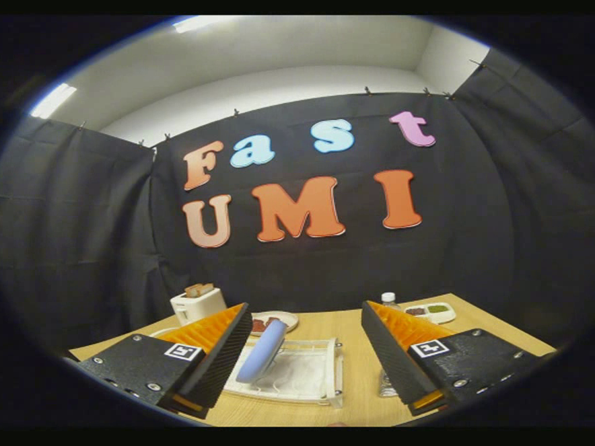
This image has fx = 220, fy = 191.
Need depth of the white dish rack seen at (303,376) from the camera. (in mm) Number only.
369

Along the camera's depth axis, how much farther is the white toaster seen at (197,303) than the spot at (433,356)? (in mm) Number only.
543

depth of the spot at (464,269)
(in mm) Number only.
694

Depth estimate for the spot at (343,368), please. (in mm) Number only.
397

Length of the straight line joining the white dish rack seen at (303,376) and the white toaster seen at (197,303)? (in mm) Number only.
412

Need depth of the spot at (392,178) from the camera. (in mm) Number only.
778

